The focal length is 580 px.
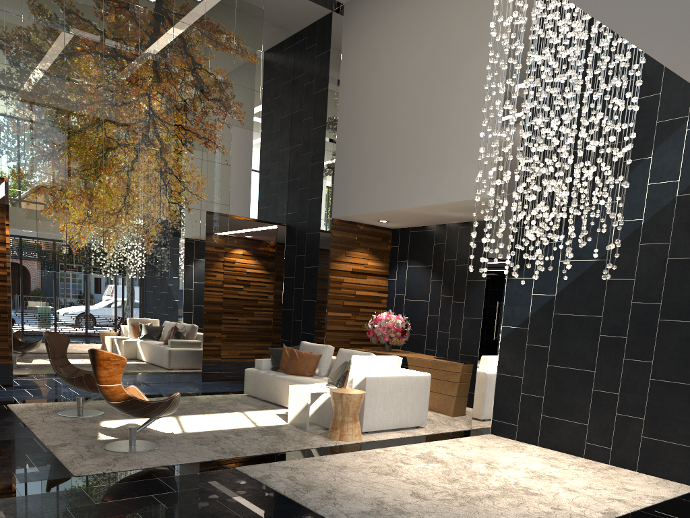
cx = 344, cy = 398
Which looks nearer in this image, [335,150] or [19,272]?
[19,272]

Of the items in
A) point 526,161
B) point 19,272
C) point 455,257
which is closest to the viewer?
point 526,161

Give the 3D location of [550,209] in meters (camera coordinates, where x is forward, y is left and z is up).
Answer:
(6.25, -2.22, 2.04)

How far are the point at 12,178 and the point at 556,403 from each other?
295 inches

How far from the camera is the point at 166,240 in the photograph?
26.9ft

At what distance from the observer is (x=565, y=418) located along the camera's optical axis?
6230mm

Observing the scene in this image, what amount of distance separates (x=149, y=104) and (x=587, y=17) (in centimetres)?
556

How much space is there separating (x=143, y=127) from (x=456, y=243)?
15.5 ft

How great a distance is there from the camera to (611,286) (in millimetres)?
5771

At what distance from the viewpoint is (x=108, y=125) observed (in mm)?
7500

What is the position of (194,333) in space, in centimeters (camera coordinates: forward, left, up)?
(964, 250, 108)

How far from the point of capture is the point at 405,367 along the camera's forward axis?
9.99 m

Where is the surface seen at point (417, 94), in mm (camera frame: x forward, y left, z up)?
(7722, -963, 4036)

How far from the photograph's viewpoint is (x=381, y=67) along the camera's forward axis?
27.1 ft

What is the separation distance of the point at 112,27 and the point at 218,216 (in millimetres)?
2580

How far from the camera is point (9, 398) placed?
730 cm

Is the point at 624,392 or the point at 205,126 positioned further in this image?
the point at 205,126

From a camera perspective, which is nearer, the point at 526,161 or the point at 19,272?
the point at 526,161

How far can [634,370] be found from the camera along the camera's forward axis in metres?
5.63

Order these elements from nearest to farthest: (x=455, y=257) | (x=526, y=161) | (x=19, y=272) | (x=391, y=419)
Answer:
(x=526, y=161) → (x=391, y=419) → (x=19, y=272) → (x=455, y=257)

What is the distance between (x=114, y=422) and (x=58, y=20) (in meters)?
4.93

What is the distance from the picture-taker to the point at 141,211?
7921 mm

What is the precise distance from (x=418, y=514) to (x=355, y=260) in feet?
21.1
